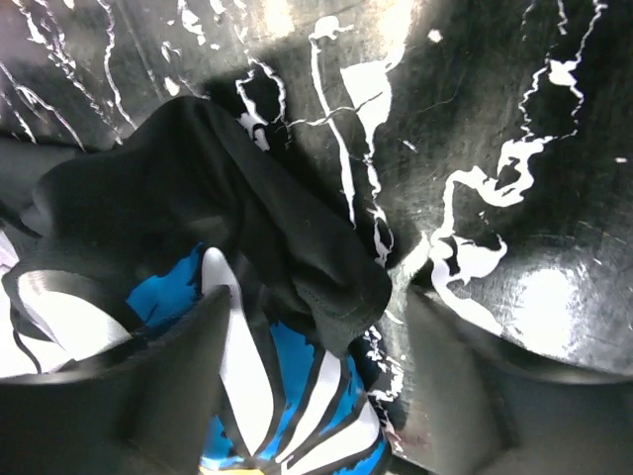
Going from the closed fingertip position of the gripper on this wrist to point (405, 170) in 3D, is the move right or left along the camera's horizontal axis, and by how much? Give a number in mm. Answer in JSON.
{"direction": "right", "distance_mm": 27}

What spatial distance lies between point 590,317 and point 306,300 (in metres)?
0.090

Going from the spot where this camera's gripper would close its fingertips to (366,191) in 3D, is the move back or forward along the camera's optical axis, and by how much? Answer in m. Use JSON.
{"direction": "back", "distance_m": 0.021}

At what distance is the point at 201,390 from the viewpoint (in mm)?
105

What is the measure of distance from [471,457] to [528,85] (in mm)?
81

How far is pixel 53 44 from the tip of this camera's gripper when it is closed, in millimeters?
153

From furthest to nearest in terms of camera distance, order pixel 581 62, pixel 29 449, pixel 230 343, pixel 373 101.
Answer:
pixel 230 343 > pixel 373 101 > pixel 581 62 > pixel 29 449

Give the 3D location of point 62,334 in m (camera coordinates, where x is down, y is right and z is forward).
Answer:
(0.029, -0.079, 0.118)

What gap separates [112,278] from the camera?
11.1 centimetres

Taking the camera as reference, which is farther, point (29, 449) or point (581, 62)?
point (581, 62)

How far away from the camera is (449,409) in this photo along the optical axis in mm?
92

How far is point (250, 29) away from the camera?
111 millimetres

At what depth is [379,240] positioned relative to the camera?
0.141 meters

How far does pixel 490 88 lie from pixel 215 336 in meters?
0.101

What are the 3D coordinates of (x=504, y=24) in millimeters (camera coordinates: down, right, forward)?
(-45, 38, 80)

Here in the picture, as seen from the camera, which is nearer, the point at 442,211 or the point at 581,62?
the point at 581,62

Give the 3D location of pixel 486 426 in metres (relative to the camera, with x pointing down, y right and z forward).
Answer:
(0.035, 0.031, 0.072)

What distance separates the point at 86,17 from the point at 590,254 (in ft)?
0.609

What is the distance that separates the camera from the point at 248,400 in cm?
13.8

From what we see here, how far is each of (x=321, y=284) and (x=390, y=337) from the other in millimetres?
63

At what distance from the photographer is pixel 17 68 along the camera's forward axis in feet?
0.626

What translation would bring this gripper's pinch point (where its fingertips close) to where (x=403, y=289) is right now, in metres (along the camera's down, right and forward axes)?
(-0.001, 0.034, 0.002)

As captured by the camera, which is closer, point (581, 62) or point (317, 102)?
point (581, 62)

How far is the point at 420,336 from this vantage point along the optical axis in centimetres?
11.8

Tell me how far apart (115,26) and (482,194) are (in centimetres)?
13.8

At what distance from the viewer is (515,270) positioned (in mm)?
119

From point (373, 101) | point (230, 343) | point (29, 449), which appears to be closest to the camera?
point (29, 449)
